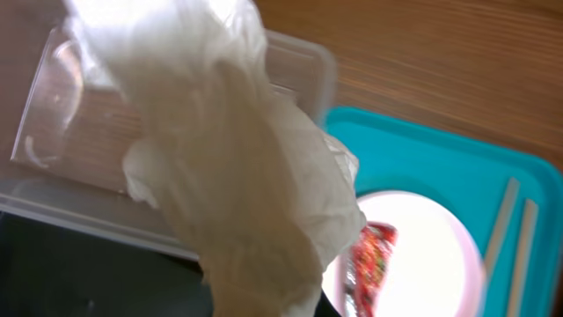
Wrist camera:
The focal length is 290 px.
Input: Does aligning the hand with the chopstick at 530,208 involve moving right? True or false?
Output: True
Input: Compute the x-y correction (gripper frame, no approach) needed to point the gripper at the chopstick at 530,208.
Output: Right by 0.287 metres; down by 0.122 metres
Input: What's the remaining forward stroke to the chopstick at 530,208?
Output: 0.198 metres
